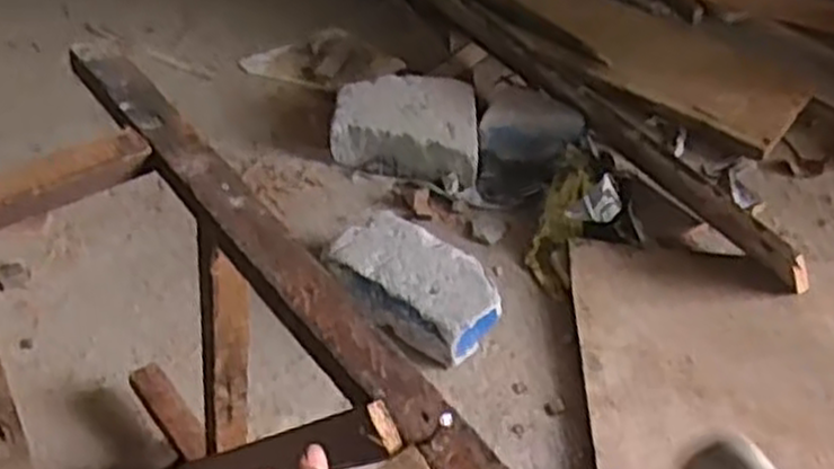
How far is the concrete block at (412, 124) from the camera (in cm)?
124.7
